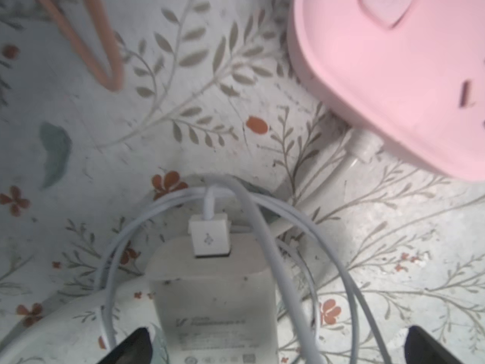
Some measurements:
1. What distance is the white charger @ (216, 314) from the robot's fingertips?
24 millimetres.
